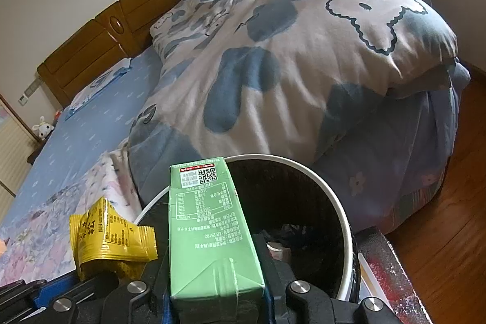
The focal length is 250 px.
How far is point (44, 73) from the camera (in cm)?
186.0
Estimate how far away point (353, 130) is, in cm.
34.5
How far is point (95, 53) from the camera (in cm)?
189.1
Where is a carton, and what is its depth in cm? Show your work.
Position in the image: (210, 233)
Edge pixels: (168, 261), (253, 244)
Apparent span = √((253 - 168)² + (261 - 244)²) = 87 px
True span ≈ 3.3 cm
Depth = focal length × true span / apparent span = 250 × 3.3 / 87 = 9.5 cm
